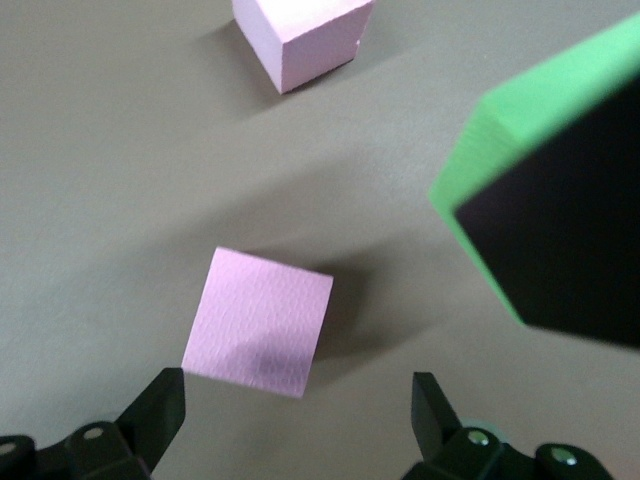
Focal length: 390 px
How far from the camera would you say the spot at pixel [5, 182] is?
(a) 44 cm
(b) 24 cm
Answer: b
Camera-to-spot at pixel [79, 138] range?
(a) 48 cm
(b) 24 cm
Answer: b
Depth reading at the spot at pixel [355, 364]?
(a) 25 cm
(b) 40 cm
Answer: a
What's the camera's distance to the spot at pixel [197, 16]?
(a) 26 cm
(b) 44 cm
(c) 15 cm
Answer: a
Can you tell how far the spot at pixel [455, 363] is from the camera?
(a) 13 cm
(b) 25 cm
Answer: b
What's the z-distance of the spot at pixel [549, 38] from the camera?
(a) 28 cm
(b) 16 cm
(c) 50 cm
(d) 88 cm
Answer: a
